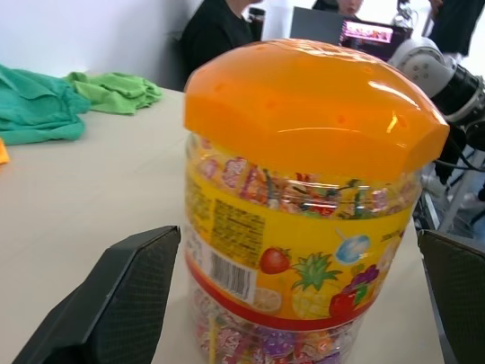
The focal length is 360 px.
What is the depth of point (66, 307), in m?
0.06
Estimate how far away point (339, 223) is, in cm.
15.7
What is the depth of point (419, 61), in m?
0.39
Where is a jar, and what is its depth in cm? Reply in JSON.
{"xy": [300, 233], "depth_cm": 15.9}
